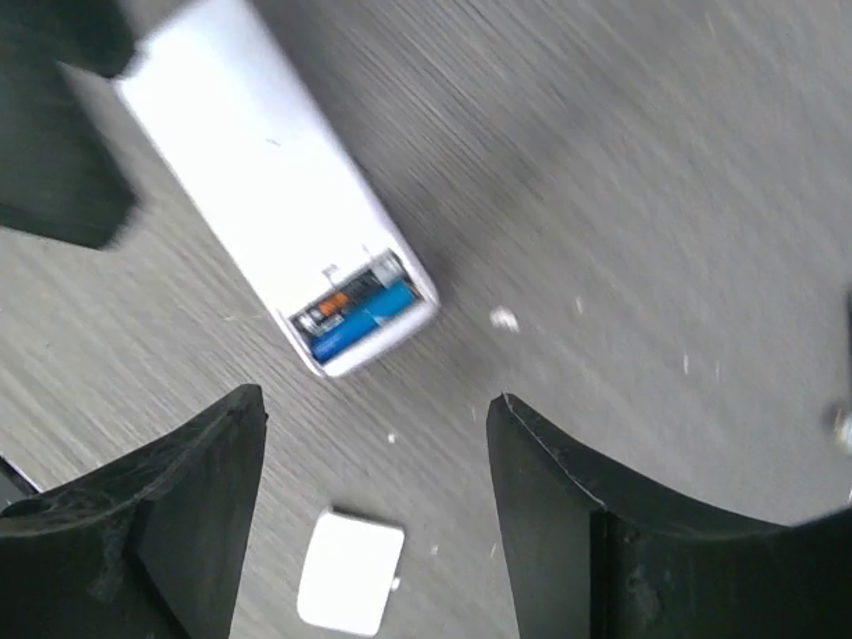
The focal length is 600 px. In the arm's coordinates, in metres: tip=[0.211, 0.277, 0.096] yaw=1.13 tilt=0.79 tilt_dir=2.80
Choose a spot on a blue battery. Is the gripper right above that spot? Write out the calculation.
Blue battery: pixel (389, 304)
Where the gripper would land: (400, 359)
Error right in the image ~ -0.004 m
Error up in the image ~ 0.022 m
Image right, in the arm's axes = (cos(yaw), sin(yaw)) = (cos(1.13), sin(1.13)) = (0.427, 0.904)
Image up, in the arm's axes = (-sin(yaw), cos(yaw)) = (-0.904, 0.427)
Move = error right * image right + error up * image up = -0.004 * (0.427, 0.904) + 0.022 * (-0.904, 0.427) = (-0.022, 0.006) m
Goal = tip + move = (0.211, 0.277) + (-0.022, 0.006) = (0.189, 0.283) m
Length of the move = sqrt((-0.022)**2 + 0.006**2) = 0.023 m
Lined up (within 0.02 m)? 0.023 >= 0.02, so no
